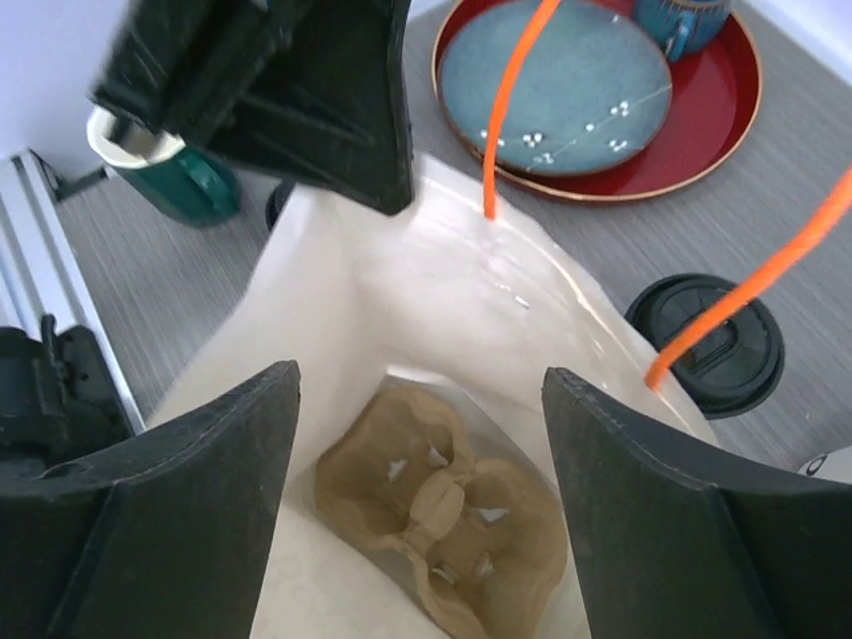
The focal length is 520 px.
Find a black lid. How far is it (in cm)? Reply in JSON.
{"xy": [732, 369], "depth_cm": 28.4}
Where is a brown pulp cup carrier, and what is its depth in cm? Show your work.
Pixel: (404, 486)
Edge pixels: (350, 430), (545, 603)
Apparent size = √((545 − 350)² + (603 − 430)²) = 261 px
True size ≈ 16.5 cm
Distance from the camera = focal length × true size ÷ apparent size = 520 × 16.5 ÷ 261 = 32.9 cm
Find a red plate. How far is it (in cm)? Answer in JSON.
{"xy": [716, 80], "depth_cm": 49.6}
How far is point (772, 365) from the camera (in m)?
0.282
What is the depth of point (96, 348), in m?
0.439
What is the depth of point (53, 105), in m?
0.499
